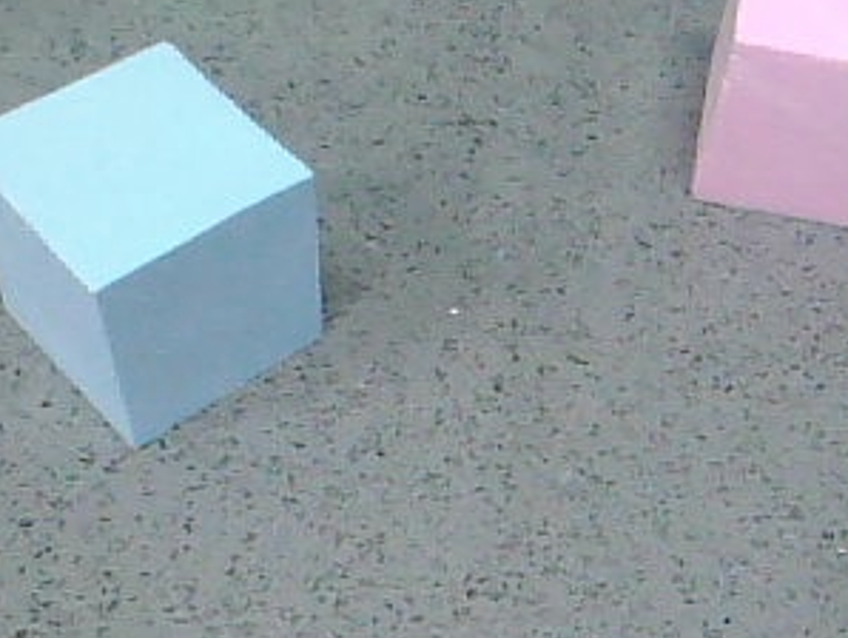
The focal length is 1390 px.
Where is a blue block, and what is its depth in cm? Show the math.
Pixel: (143, 217)
Opposite edges: (66, 89), (245, 380)
Size in the image = sqrt((245 - 66)^2 + (380 - 89)^2) = 342 px
Real size ≈ 8.2 cm
Depth = focal length * real size / size in the image = 1390 * 8.2 / 342 = 33.3 cm
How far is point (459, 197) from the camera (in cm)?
41.2
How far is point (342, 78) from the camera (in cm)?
43.8
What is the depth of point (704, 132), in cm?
40.8
